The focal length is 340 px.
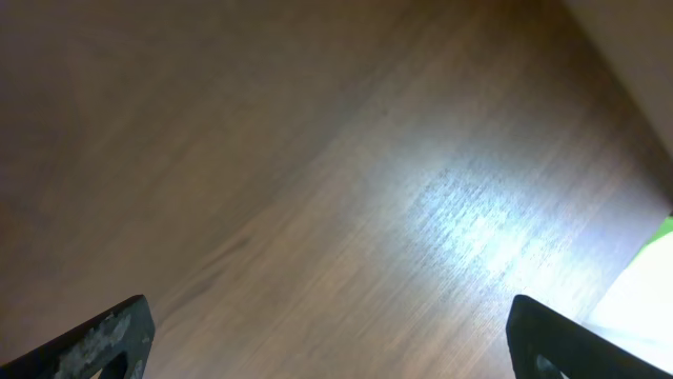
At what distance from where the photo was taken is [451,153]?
13.10 inches

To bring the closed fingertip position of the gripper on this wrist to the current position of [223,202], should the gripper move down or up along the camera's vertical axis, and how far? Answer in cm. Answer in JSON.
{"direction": "up", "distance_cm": 2.3}

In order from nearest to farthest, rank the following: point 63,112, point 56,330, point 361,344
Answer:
point 63,112, point 56,330, point 361,344

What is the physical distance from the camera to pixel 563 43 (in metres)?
0.345

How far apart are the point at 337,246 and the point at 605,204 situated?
1.046ft

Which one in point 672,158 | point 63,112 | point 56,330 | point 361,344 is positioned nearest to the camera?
point 63,112

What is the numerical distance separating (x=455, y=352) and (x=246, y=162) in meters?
0.298

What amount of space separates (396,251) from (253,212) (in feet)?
0.467

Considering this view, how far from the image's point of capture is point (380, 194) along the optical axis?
321mm

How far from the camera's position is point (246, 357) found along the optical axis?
1.030 ft

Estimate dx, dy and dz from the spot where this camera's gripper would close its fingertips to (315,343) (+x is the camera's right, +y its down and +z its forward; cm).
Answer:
(-1.7, 11.5, 23.3)

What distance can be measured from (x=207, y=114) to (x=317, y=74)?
9.7 centimetres

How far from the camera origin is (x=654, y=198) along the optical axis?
40.5 cm

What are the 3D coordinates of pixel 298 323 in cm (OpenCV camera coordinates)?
(-3.3, 12.7, 32.1)

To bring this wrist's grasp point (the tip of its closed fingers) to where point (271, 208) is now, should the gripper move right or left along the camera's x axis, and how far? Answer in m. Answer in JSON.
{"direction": "left", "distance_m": 0.054}

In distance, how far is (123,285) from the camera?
0.280m

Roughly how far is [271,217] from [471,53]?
24.2 centimetres

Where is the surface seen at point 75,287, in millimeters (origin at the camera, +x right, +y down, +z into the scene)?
(-208, 80, 272)

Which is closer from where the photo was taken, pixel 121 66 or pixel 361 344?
pixel 121 66

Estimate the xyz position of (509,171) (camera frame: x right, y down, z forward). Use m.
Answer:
(0.182, -0.018, 0.351)

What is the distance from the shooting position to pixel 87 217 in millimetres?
266

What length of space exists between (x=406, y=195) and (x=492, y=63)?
15.3cm

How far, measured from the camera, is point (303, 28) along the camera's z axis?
0.284m

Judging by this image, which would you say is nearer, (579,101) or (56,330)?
(56,330)

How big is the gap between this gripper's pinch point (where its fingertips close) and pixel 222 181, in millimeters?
217

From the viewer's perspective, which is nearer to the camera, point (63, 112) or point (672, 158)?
point (63, 112)

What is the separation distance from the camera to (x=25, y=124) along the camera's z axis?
0.248 m
